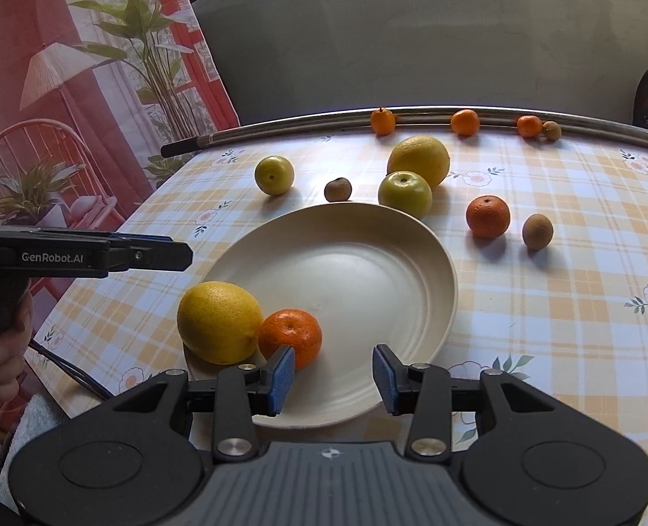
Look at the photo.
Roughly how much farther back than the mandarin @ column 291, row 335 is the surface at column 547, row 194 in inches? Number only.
3.2
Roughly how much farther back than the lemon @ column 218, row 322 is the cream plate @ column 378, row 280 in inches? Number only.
2.1
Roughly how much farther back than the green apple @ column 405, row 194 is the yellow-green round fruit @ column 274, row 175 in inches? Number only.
3.6
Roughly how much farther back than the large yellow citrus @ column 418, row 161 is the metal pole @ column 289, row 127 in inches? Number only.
9.1
